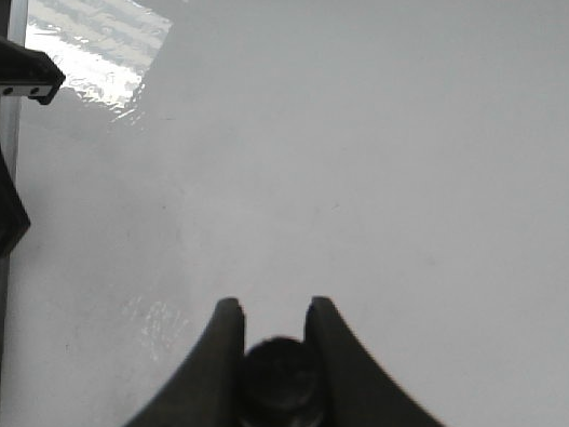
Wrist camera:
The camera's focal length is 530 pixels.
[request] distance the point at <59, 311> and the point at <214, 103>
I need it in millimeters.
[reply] Roughly 202 millimeters
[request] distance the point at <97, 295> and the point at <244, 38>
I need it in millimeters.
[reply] Roughly 282 millimeters
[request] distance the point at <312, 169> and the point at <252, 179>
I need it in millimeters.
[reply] Roughly 42 millimeters
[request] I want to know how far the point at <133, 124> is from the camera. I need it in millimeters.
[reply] Roughly 424 millimeters
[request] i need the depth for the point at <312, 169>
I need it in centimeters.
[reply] Roughly 35.9 centimeters
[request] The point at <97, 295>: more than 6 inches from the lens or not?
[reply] Yes
